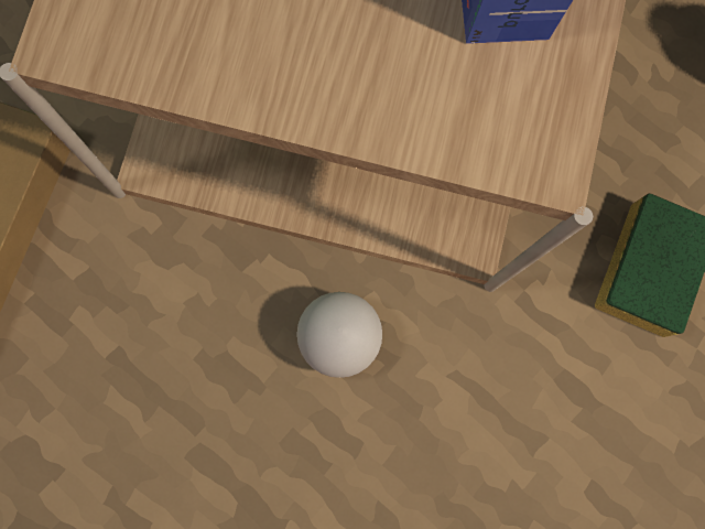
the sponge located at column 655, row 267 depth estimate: 52.9 cm
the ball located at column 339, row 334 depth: 48.5 cm
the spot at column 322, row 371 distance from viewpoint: 50.1 cm
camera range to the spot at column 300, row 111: 35.9 cm
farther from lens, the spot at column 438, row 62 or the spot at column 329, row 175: the spot at column 329, row 175
